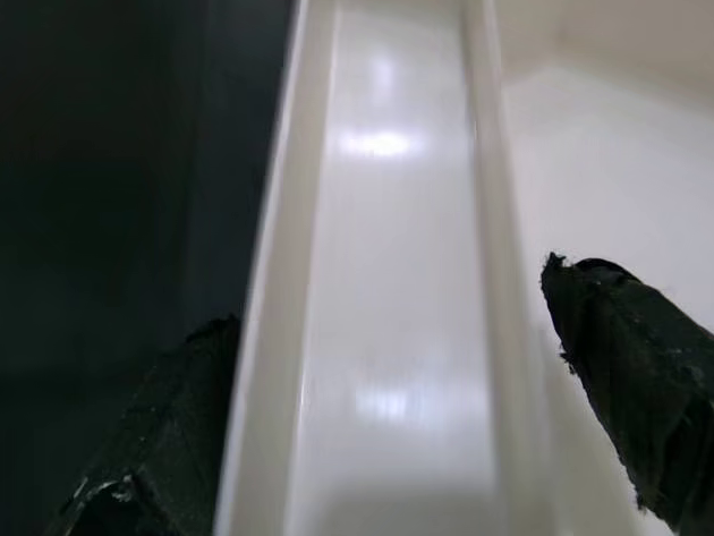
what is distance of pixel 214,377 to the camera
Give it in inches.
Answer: 3.2 in from the camera.
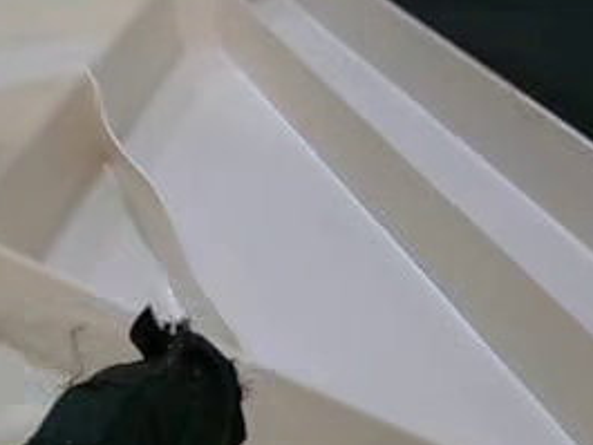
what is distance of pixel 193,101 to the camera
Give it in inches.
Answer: 14.6 in from the camera.
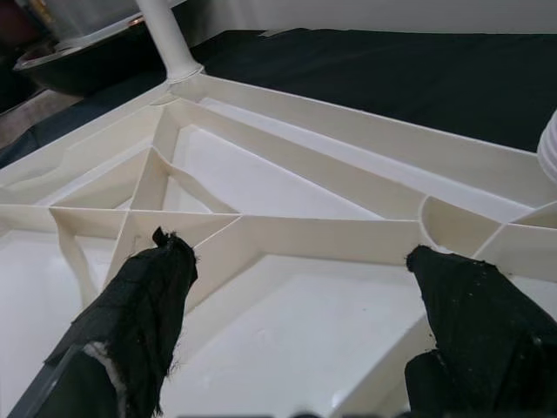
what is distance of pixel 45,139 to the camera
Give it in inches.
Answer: 20.8 in from the camera.
